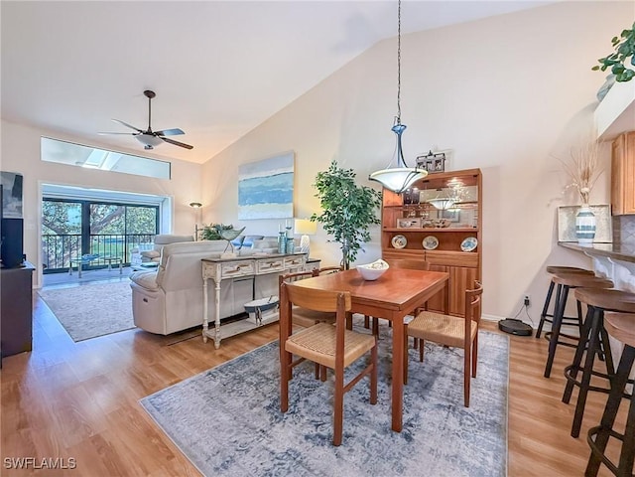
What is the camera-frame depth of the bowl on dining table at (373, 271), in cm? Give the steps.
Opposite edges: (359, 273), (389, 265)
True size parallel to the image plane ≈ 24.5 cm
Apparent size = √((389 − 359)² + (273 − 265)²) = 31 px
Focal length ≈ 270 px
Depth = focal length × true size / apparent size = 270 × 24.5 / 31 = 213.4 cm
